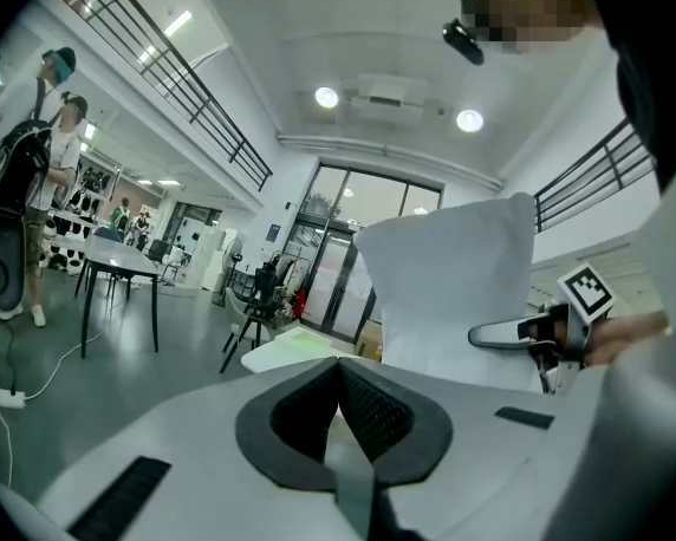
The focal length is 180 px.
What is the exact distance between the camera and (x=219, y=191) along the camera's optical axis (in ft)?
12.215

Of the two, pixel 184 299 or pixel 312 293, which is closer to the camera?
pixel 184 299

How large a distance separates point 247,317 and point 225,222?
4469 millimetres

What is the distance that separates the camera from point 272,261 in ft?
12.758

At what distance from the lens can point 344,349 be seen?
11.242ft

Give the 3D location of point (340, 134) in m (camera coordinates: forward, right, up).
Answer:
(4.246, 0.097, 3.774)

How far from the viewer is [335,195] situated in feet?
15.275

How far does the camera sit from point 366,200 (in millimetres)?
4490

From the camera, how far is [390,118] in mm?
3338

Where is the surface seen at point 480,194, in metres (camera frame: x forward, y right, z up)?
(3.719, 3.673, 1.971)

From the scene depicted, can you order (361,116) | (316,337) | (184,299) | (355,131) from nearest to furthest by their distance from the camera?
(316,337) < (184,299) < (361,116) < (355,131)

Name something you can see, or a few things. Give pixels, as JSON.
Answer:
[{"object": "sheet", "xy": [453, 293]}]

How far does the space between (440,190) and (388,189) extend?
1.408 m

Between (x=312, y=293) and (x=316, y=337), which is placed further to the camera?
(x=312, y=293)

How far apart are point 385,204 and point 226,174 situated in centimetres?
378.4

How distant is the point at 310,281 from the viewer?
4.309 m

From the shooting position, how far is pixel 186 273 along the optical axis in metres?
4.042

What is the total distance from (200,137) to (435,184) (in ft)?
17.267
